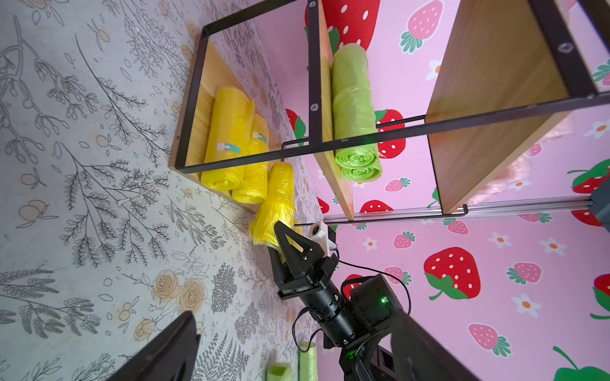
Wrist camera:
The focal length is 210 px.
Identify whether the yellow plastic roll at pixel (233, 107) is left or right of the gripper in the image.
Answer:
left
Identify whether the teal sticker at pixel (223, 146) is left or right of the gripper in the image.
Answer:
left
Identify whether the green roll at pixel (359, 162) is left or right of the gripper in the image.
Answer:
right
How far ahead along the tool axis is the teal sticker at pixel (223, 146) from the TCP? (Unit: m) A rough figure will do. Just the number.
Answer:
0.20
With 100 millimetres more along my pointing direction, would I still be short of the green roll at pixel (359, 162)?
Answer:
Yep
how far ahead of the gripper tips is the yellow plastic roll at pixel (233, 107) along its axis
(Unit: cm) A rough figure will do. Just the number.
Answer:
24
